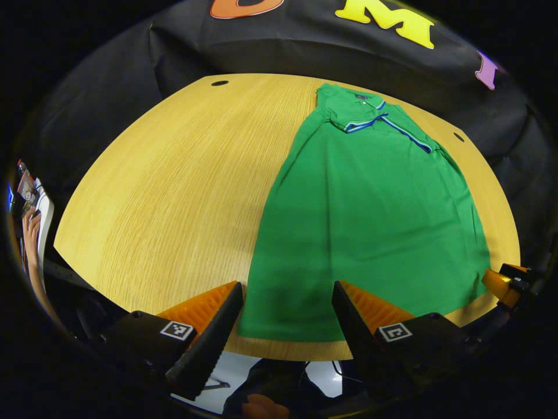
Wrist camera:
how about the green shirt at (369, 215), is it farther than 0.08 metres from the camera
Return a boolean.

True

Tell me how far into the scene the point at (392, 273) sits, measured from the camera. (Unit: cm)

Approximately 15.4 centimetres.

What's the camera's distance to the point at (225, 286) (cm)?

Approximately 13.5 centimetres.

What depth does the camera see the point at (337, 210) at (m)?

Approximately 0.192 metres.

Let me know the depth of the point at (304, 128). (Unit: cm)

Approximately 26.7 centimetres.

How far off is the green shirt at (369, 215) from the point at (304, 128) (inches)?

Approximately 7.2 inches.

